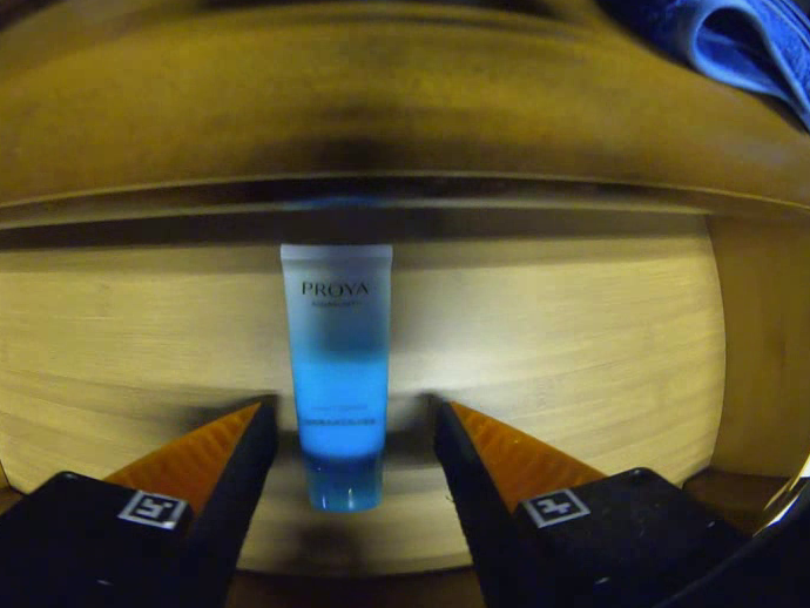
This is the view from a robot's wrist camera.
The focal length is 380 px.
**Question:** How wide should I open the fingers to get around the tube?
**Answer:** Around 3.5cm.

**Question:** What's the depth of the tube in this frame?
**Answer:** Around 13.1cm.

